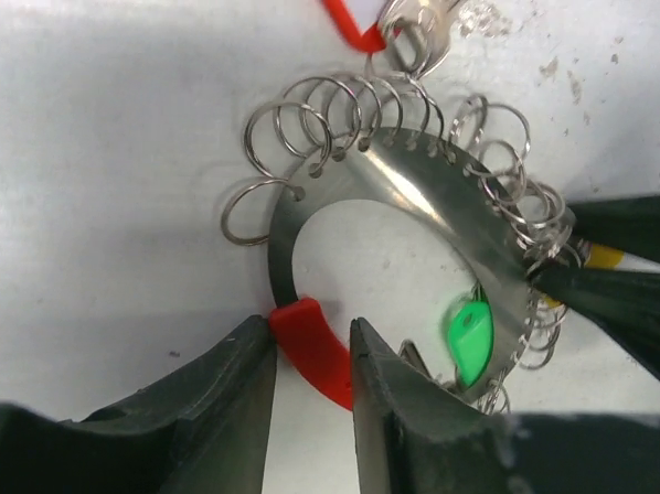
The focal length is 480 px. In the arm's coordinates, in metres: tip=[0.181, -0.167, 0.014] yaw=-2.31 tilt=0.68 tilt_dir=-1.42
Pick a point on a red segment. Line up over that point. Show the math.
Red segment: pixel (316, 352)
Going straight down, the gripper lands at: (307, 323)
Offset right in the picture ≈ 0.004 m
Offset up in the picture ≈ -0.011 m
Picture right, in the arm's axes = (cos(yaw), sin(yaw)) = (cos(-2.31), sin(-2.31)) = (-0.674, -0.739)
Picture up, in the arm's axes = (-sin(yaw), cos(yaw)) = (0.739, -0.674)
Move = offset right × picture right + offset up × picture up = 0.004 × (-0.674, -0.739) + (-0.011) × (0.739, -0.674) = (-0.011, 0.004) m
Target = tip + move = (0.181, -0.167) + (-0.011, 0.004) = (0.170, -0.163) m
Length of the move = √((-0.011)² + 0.004²) = 0.012 m
Lined up to begin with (within 0.02 m)? 0.012 < 0.02, so yes
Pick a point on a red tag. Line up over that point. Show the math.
Red tag: pixel (358, 35)
Going straight down, the gripper lands at: (307, 323)
Offset right in the picture ≈ 0.018 m
Offset up in the picture ≈ 0.083 m
Picture right, in the arm's axes = (cos(yaw), sin(yaw)) = (cos(-2.31), sin(-2.31)) = (-0.674, -0.739)
Picture up, in the arm's axes = (-sin(yaw), cos(yaw)) = (0.739, -0.674)
Move = offset right × picture right + offset up × picture up = 0.018 × (-0.674, -0.739) + 0.083 × (0.739, -0.674) = (0.049, -0.069) m
Target = tip + move = (0.181, -0.167) + (0.049, -0.069) = (0.230, -0.236) m
Length of the move = √(0.049² + (-0.069)²) = 0.085 m
Lined up to begin with (within 0.02 m)? 0.085 ≥ 0.02, so no
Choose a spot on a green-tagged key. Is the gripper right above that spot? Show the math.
Green-tagged key: pixel (472, 324)
Going straight down, the gripper lands at: (307, 323)
Offset right in the picture ≈ 0.071 m
Offset up in the picture ≈ -0.017 m
Picture right, in the arm's axes = (cos(yaw), sin(yaw)) = (cos(-2.31), sin(-2.31)) = (-0.674, -0.739)
Picture up, in the arm's axes = (-sin(yaw), cos(yaw)) = (0.739, -0.674)
Move = offset right × picture right + offset up × picture up = 0.071 × (-0.674, -0.739) + (-0.017) × (0.739, -0.674) = (-0.060, -0.041) m
Target = tip + move = (0.181, -0.167) + (-0.060, -0.041) = (0.121, -0.208) m
Length of the move = √((-0.060)² + (-0.041)²) = 0.073 m
Lined up (within 0.02 m)? 0.073 ≥ 0.02, so no
